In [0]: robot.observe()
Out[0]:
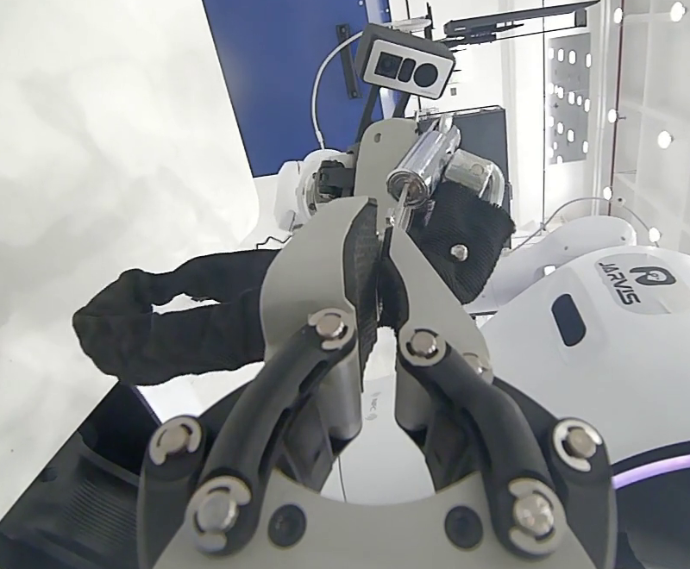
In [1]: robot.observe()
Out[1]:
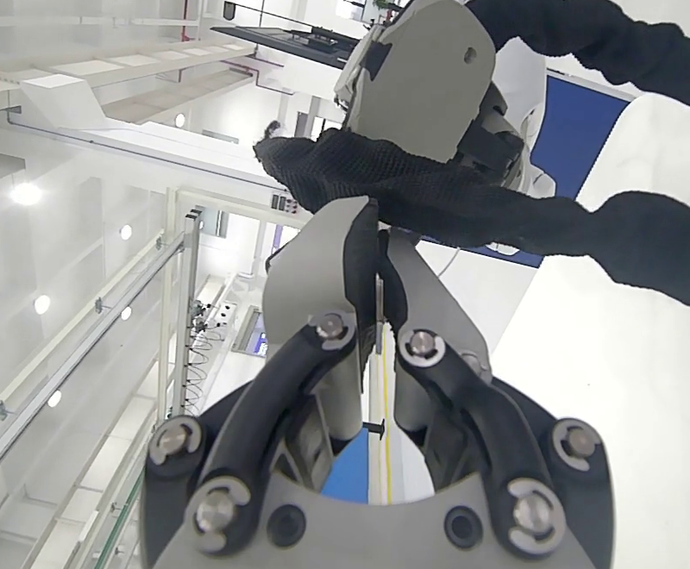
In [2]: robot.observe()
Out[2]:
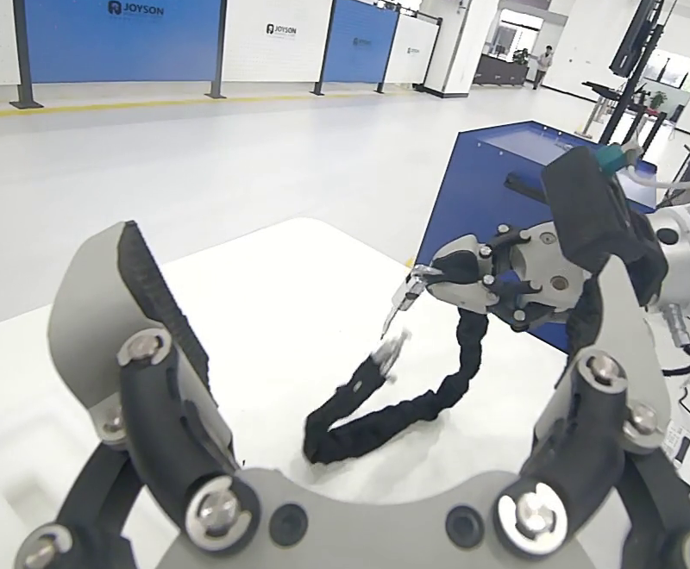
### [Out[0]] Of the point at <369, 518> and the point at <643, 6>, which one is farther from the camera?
the point at <643, 6>

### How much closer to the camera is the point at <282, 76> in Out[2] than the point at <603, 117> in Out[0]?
6.9 feet

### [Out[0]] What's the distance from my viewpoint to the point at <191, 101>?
1.8 feet

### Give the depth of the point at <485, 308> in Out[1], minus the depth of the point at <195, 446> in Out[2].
7.5 feet

